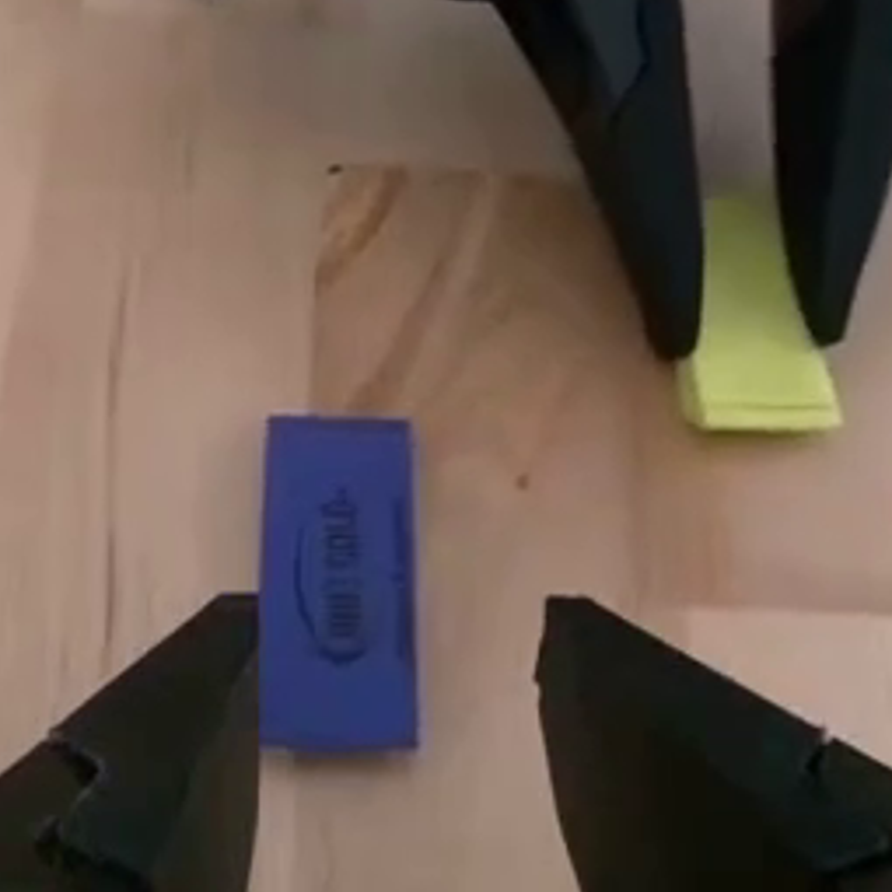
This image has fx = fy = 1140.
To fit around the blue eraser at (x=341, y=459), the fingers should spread 20 mm.
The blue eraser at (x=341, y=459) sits 157 mm from the camera.
